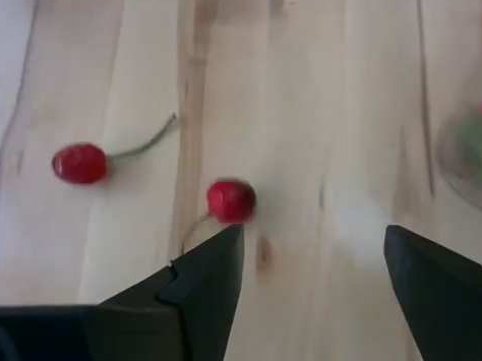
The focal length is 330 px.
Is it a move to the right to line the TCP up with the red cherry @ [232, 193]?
No

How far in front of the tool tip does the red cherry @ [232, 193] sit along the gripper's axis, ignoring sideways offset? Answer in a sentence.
Looking down the gripper's axis, the fingertips are behind the red cherry @ [232, 193] by 1.7 in.

